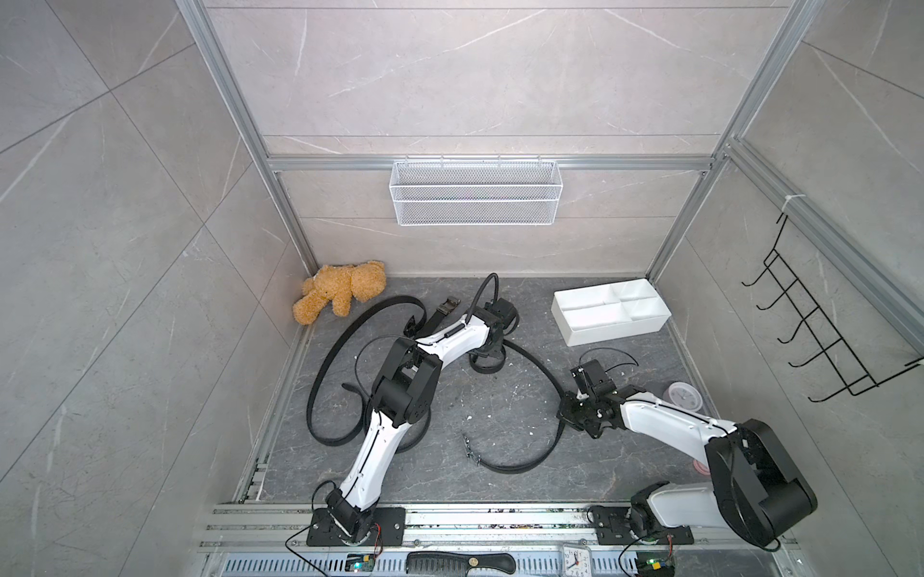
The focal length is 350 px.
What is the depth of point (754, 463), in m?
0.49
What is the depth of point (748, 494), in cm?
42.7
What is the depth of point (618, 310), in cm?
107.8
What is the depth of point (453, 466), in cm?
83.7
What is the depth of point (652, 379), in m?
0.99
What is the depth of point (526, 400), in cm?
94.4
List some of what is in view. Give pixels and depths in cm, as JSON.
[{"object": "white compartment storage tray", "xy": [589, 314], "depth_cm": 108.0}, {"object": "brown teddy bear", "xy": [362, 282], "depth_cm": 108.1}, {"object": "black belt with dark buckle", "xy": [419, 328], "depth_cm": 107.3}]
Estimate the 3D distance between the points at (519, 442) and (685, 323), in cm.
67.2
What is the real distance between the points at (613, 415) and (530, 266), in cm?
69.1
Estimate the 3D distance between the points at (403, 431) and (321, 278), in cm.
65.0
